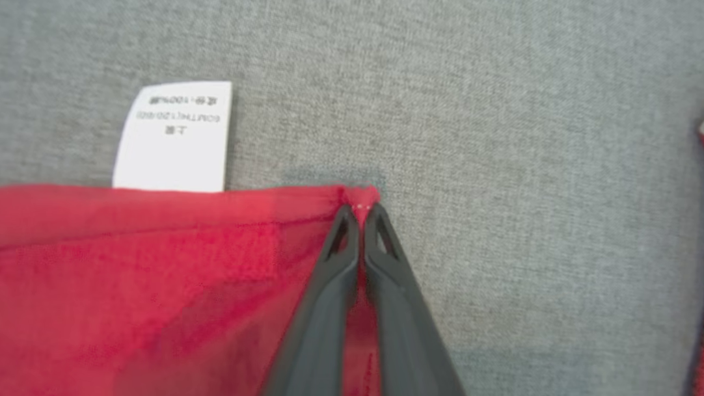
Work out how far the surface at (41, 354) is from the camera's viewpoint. 8.1 cm.
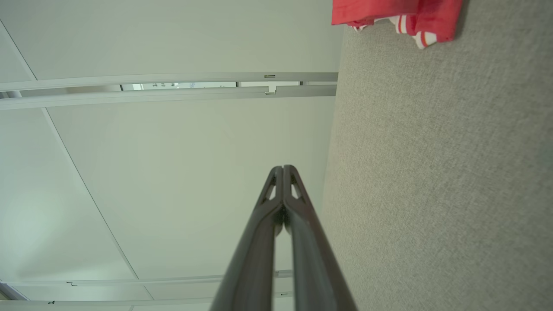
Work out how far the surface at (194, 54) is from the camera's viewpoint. 65.0 cm.
